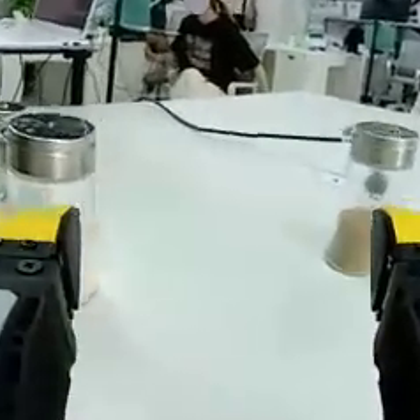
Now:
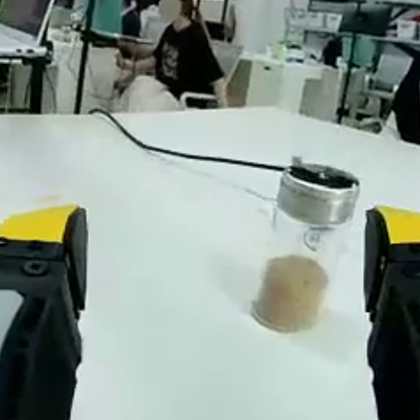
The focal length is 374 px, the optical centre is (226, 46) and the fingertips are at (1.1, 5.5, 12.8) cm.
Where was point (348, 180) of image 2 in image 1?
[410, 132]
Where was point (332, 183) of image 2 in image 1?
[397, 134]
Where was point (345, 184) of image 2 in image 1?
[407, 135]
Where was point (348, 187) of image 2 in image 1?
[410, 138]
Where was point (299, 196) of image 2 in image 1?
[371, 145]
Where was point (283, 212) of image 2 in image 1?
[355, 163]
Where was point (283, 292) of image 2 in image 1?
[355, 239]
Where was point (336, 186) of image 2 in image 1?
[400, 136]
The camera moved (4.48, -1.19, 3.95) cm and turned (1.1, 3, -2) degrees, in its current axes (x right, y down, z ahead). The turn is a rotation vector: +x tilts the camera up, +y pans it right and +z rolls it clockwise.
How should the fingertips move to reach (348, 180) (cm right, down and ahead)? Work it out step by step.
Match in image 1: (410, 132)
Lens distortion: large, but it has little effect on this depth
With the camera's turn undone = (410, 132) rotated by (-1.1, -3, 2) degrees = (384, 143)
Shift in y = 143 − 180 = -37 px
Pixels from centre = 143 − 46 = 97 px
Depth = (focal length × move down − pixels from centre × move ahead) ÷ shift = (374 × (-1.19) − 97 × 3.95) ÷ (-37) = (-445.06 − 383.15) ÷ (-37) = -828.21 ÷ (-37) = 22.4 cm
Right of the camera ≈ 8.0 cm
Down from the camera ≈ 8.8 cm
From the fingertips = (right, down, depth) − fingertips = (8.0, 8.8, 22.4) − (1.1, 5.5, 12.8) = (6.9, 3.3, 9.6) cm
Between the fingers? no
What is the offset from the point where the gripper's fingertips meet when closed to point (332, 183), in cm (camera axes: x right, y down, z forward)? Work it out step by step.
Match in image 1: (397, 134)
Lens distortion: too large to triangulate
Depth by eye ≈ 22.3 cm
Right of the camera ≈ 6.9 cm
Down from the camera ≈ 8.9 cm
From the fingertips = (right, down, depth) − fingertips = (6.9, 8.9, 22.3) − (1.1, 5.5, 12.8) = (5.8, 3.4, 9.5) cm
Between the fingers? no
